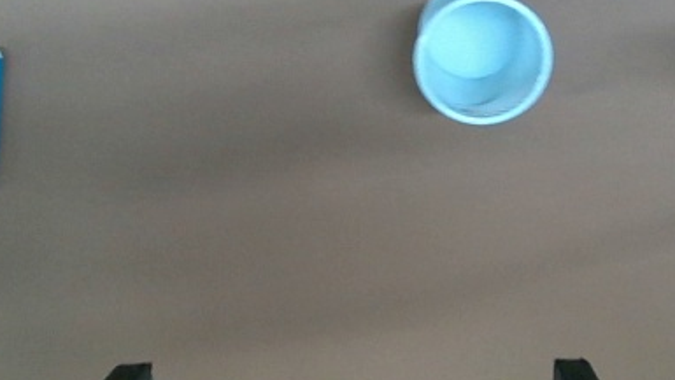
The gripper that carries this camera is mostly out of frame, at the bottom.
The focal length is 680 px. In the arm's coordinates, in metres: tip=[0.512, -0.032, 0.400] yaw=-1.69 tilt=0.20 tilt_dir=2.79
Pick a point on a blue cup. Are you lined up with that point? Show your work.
Blue cup: at (484, 46)
Going straight down, the gripper lands at: (404, 46)
Offset right in the picture: about 0.063 m
Offset up in the picture: about 0.002 m
Picture right, in the arm's axes = (cos(yaw), sin(yaw)) = (cos(-1.69), sin(-1.69)) = (-0.119, -0.993)
Picture up, in the arm's axes = (-sin(yaw), cos(yaw)) = (0.993, -0.119)
Move = offset right * picture right + offset up * picture up = 0.063 * (-0.119, -0.993) + 0.002 * (0.993, -0.119) = (-0.006, -0.063) m
Goal = tip + move = (0.512, -0.032) + (-0.006, -0.063) = (0.506, -0.095) m
Distance to move = sqrt((-0.006)^2 + (-0.063)^2) = 0.063 m
Lined up (within 0.02 m)? 0.063 >= 0.02, so no
